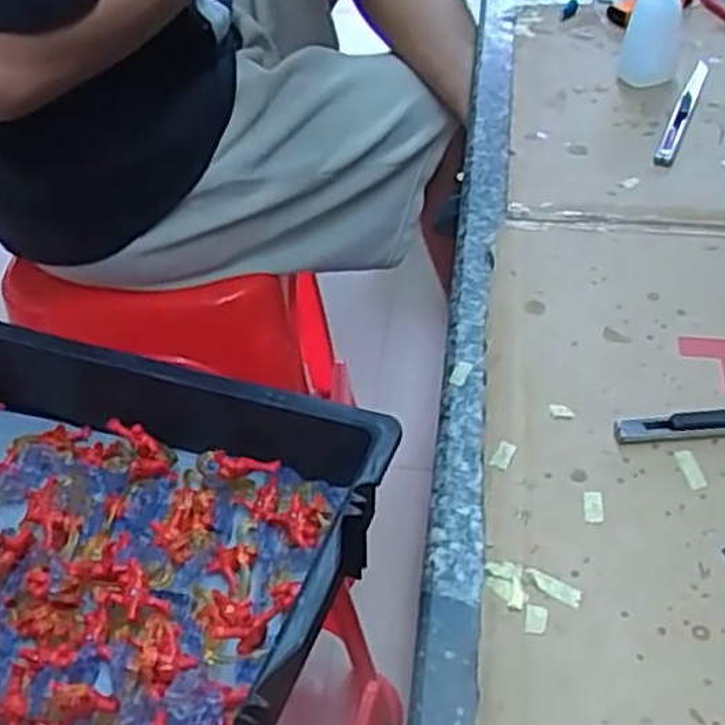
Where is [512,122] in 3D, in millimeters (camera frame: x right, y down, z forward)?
(108, -170, 611)

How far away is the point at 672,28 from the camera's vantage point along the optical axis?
2.003 ft

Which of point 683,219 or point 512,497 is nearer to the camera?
point 512,497

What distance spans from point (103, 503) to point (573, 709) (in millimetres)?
471

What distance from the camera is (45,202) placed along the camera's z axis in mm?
790

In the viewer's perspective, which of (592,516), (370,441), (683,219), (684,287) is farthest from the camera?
(370,441)

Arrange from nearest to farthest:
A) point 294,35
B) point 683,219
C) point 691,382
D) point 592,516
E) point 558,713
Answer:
point 558,713 → point 592,516 → point 691,382 → point 683,219 → point 294,35

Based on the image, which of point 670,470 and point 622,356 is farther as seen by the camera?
point 622,356

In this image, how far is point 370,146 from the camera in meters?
0.885

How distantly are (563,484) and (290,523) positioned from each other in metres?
0.302

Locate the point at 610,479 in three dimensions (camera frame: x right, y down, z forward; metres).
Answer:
(0.108, 0.051, 0.367)

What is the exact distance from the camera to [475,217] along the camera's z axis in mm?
530

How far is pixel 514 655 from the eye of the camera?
0.309m

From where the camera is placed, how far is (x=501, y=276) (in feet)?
1.551

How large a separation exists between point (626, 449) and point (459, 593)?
103mm

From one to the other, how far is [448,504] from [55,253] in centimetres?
61.8

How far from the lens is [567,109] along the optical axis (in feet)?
2.041

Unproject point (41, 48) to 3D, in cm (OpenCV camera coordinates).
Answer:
(-21.8, -21.3, 60.3)

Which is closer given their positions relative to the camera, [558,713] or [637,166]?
[558,713]

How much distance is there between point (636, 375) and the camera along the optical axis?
0.408 meters

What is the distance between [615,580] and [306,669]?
32.47 inches

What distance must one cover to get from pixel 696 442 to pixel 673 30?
14.45 inches

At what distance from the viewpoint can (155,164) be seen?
788 mm
